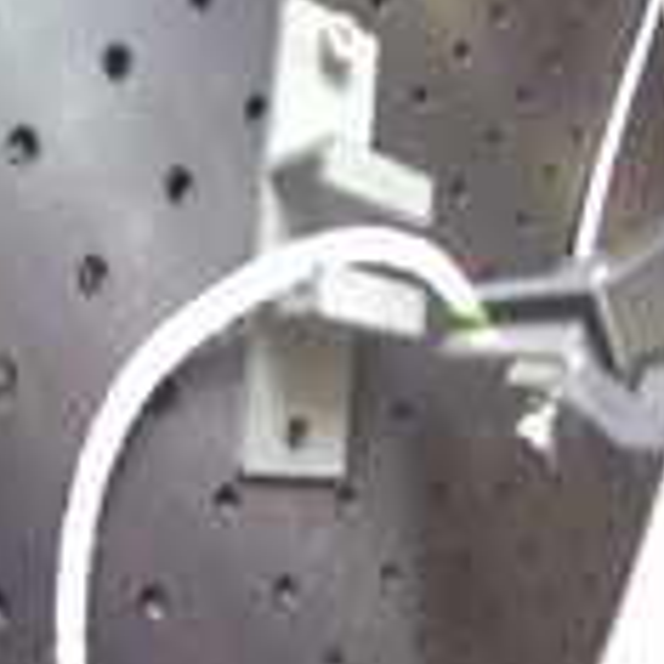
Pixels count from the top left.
Q: Pixel column 36, row 490 is how far from the camera, in meters? Leave out the unit.
A: 0.109
Q: How far does pixel column 116, row 610 sit from pixel column 42, row 513, in meters? Leave out the unit.
A: 0.023
Q: How much distance separates the camera from pixel column 462, row 133, in meters? Leave out the unit.
A: 0.181
Q: Pixel column 116, row 610 closer than 0.05 m to the lens? Reply YES or NO.
A: NO
Q: Work out how far pixel column 36, row 490 is from pixel column 388, row 133. Answer in meters. Leave out the unit.
A: 0.113
Q: Give me the range from the camera to pixel column 269, row 280. Answer in meters. Leave out the unit.
A: 0.118
